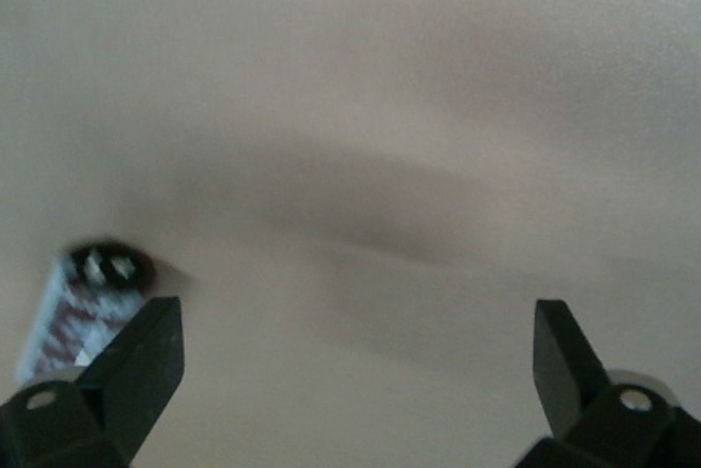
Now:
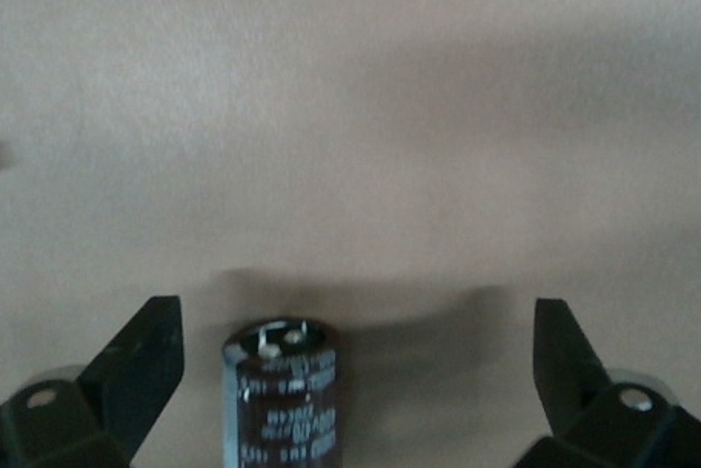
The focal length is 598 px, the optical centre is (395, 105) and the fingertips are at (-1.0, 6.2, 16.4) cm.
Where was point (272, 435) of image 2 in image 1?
[68, 333]
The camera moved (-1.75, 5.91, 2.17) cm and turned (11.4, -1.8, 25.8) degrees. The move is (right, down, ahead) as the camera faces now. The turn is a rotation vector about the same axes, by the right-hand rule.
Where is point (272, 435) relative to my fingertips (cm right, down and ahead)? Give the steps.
Same point in image 1: (68, 333)
Lens distortion: small
With the camera's turn undone = (68, 333) rotated by (-11.4, 1.8, -25.8) degrees = (225, 610)
Parallax in y = 610 - 435 = 175 px
Pixels from centre = 610 - 105 = 505 px
Depth = (focal length × move down - pixels from centre × move ahead) / parallax = (598 × 5.91 - 505 × 2.17) / 175 = (3534.18 - 1095.85) / 175 = 2438.33 / 175 = 13.9 cm
Right of the camera = (x - centre x) × depth / focal length = (272 - 395) × 13.9 / 598 = -2.9 cm
Down from the camera = (y - centre y) × depth / focal length = (435 - 105) × 13.9 / 598 = 7.7 cm
From the fingertips = (right, down, depth) - fingertips = (-2.9, 7.7, 13.9) - (-1.0, 6.2, 16.4) = (-1.9, 1.5, -2.5) cm
Between the fingers? maybe
